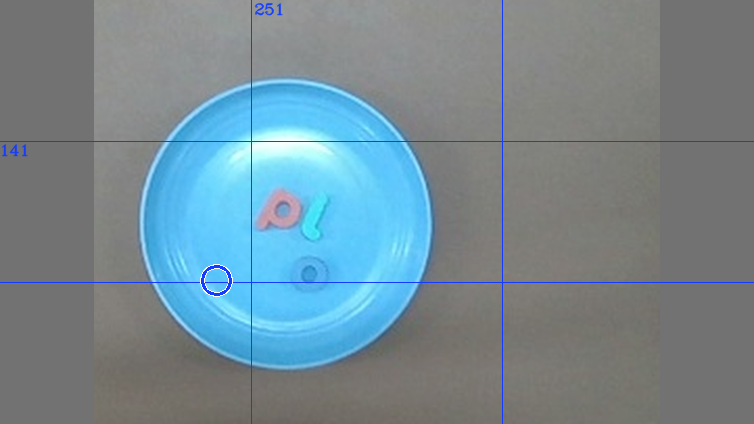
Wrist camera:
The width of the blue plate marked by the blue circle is 19.7 centimeters.
